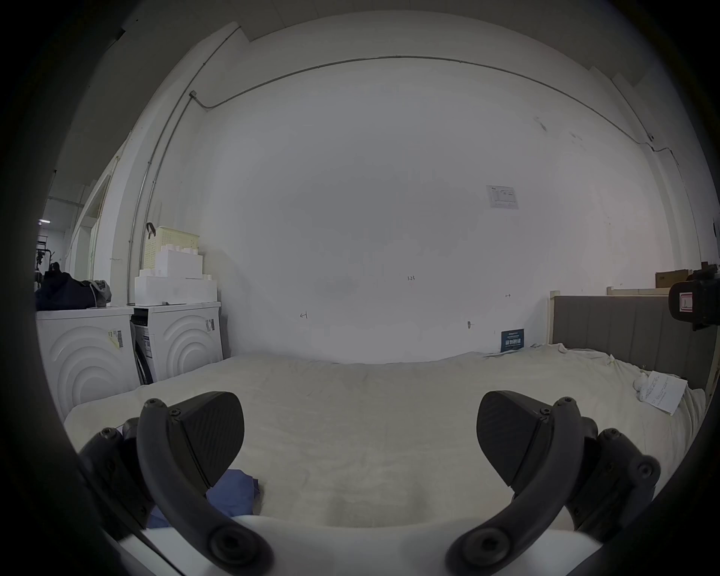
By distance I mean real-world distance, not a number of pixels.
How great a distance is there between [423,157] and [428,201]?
333 millimetres

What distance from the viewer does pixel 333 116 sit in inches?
50.38

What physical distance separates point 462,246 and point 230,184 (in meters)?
1.787

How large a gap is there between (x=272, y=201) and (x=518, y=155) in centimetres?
184.3

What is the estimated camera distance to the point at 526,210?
1088 millimetres

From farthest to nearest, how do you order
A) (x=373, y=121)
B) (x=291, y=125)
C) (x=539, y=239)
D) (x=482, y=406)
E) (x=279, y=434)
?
1. (x=291, y=125)
2. (x=373, y=121)
3. (x=539, y=239)
4. (x=279, y=434)
5. (x=482, y=406)

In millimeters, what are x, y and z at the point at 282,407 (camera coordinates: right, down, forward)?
(-261, 398, 612)

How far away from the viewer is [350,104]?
1.264 meters

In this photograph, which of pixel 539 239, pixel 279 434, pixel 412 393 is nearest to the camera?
pixel 279 434

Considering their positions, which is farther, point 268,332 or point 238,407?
point 268,332

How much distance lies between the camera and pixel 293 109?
133.5 cm

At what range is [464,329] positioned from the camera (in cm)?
113.7

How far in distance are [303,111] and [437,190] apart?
1.292 metres

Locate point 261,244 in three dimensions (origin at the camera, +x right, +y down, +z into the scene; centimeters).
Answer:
(-67.3, -29.9, 132.5)

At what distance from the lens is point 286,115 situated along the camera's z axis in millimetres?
1340

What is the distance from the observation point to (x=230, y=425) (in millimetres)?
68

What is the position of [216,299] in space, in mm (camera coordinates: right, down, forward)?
(-1016, 77, 1278)

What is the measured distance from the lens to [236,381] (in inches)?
30.51

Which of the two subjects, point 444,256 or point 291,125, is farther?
point 291,125

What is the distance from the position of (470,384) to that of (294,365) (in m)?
0.862

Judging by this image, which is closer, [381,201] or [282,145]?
[381,201]

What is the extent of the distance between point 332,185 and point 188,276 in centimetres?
107.4

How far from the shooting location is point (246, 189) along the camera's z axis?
136.0 cm
